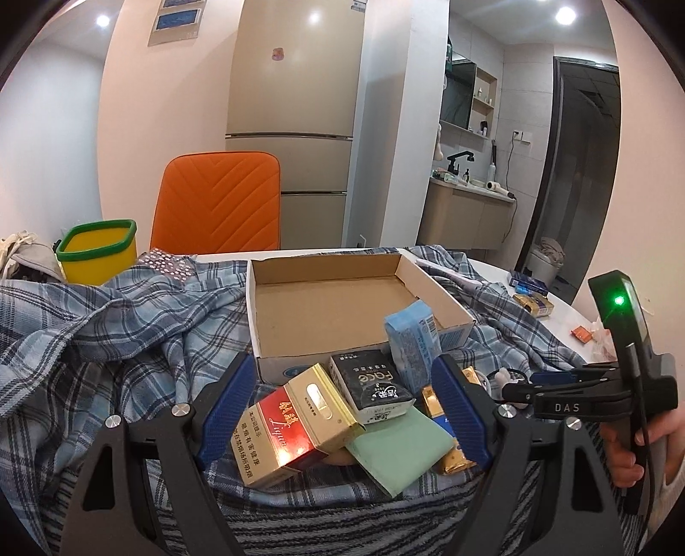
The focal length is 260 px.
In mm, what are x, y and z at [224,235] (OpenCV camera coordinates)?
(-292, -124, 603)

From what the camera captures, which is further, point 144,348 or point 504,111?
point 504,111

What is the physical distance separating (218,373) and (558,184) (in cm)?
262.7

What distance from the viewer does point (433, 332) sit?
21.8cm

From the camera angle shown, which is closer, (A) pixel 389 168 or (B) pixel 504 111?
(A) pixel 389 168

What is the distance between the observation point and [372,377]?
191 mm

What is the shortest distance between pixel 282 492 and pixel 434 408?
0.14 meters

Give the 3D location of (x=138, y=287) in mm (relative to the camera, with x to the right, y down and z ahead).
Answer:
(-271, 2, 273)

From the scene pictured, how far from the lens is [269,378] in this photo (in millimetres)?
212

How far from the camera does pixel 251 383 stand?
0.10 m

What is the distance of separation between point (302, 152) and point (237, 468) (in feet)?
3.42

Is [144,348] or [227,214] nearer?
[144,348]

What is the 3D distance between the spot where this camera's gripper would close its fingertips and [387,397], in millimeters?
71

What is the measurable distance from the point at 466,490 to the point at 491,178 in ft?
7.03

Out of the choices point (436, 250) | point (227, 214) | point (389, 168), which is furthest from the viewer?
point (389, 168)

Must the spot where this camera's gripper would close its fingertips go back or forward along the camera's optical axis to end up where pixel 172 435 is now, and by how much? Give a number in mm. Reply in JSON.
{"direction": "back", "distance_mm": 79}

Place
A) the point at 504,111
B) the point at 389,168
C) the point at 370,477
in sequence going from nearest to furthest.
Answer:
the point at 370,477 → the point at 389,168 → the point at 504,111

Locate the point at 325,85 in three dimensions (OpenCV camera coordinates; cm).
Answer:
(-6.6, -79.3, 82.2)

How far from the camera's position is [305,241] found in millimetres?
1158

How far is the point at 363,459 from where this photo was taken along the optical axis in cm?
14.8

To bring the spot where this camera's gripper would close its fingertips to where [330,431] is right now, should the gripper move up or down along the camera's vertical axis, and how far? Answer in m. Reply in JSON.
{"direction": "down", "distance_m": 0.052}

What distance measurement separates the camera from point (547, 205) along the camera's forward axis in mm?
1699

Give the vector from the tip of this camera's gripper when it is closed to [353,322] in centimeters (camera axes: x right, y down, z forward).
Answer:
(1.5, 1.0, 18.9)

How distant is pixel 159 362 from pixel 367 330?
23.3 cm

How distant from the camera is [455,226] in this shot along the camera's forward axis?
147.2 centimetres

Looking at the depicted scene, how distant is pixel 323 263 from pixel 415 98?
3.777 feet

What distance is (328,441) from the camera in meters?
0.14
